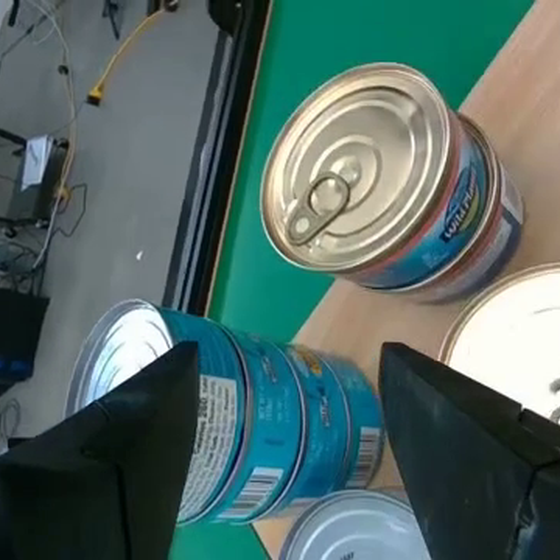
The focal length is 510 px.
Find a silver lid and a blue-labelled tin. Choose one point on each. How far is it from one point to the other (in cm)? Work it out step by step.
Silver lid: pixel (353, 173), depth ≈ 18.9 cm
Blue-labelled tin: pixel (260, 476), depth ≈ 18.9 cm
Difference across the image ≈ 11.9 cm
Depth difference = 18.9 − 18.9 = 0.0 cm
Straight-line distance = √(difference across the image² + depth difference²) = √(11.9² + 0.0²) = 11.9 cm
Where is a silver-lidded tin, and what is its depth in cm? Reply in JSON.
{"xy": [357, 526], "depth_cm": 18.1}
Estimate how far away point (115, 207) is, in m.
2.185
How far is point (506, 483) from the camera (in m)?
0.060
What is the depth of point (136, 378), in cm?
8.9
